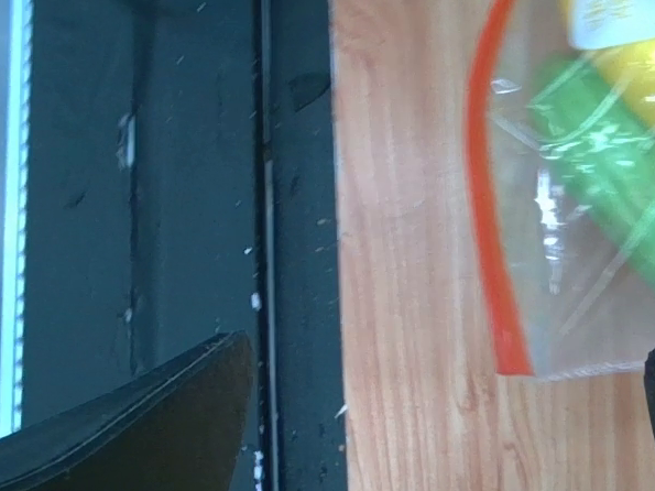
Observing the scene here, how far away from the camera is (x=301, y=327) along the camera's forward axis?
0.34 meters

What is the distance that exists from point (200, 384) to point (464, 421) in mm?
211

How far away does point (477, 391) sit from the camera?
31.3 centimetres

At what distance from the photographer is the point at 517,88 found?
0.33 meters

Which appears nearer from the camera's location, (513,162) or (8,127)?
(513,162)

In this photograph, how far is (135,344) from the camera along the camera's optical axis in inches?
13.92

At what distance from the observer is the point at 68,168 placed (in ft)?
1.24

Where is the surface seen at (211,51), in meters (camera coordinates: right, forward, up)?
(-0.055, 0.372, 0.097)

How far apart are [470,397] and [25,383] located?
21.2 centimetres

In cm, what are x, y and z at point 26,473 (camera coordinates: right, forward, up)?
(-3.3, 8.4, -2.5)

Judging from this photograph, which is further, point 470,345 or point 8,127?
point 8,127

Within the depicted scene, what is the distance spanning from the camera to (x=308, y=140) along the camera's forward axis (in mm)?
356

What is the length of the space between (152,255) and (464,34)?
18.4 centimetres

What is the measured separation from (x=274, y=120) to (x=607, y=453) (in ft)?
0.73

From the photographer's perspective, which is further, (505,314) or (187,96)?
(187,96)

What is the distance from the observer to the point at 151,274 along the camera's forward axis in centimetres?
35.8

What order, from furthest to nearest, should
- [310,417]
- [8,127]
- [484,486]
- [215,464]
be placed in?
[8,127], [310,417], [484,486], [215,464]

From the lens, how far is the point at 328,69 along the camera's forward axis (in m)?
0.36

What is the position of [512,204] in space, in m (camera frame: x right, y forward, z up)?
(0.086, 0.322, 0.019)

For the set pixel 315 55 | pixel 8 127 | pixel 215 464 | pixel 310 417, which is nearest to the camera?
pixel 215 464

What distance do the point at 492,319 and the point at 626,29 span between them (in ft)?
0.47

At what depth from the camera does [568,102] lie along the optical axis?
0.23 m

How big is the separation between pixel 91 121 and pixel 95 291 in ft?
0.28
